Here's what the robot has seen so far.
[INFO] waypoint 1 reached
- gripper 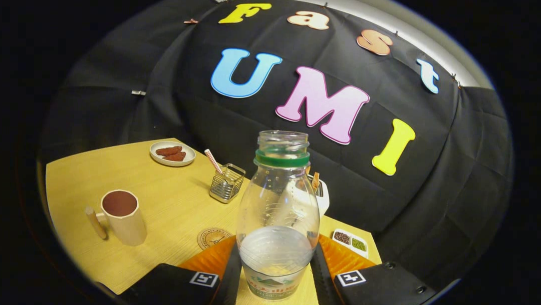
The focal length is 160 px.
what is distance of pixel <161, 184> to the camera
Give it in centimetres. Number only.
41.7
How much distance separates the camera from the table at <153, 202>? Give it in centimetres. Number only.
33.1
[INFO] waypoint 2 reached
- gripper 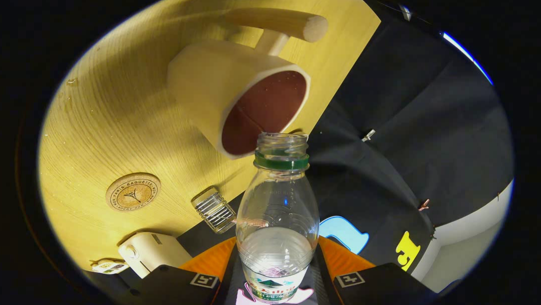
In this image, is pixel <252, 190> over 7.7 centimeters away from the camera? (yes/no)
Yes
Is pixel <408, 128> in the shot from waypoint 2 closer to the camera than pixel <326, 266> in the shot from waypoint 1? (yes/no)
No
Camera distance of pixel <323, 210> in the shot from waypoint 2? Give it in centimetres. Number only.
66.6
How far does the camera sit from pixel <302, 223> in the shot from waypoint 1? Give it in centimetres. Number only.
9.0
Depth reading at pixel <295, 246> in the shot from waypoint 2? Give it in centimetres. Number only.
8.7
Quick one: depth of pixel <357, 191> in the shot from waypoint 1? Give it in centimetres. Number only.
65.6
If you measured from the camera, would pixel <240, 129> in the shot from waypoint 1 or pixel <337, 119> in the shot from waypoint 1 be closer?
pixel <337, 119> in the shot from waypoint 1
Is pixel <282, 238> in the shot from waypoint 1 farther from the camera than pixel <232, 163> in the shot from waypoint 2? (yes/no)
No
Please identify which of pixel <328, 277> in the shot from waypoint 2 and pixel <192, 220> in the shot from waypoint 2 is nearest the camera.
pixel <328, 277> in the shot from waypoint 2
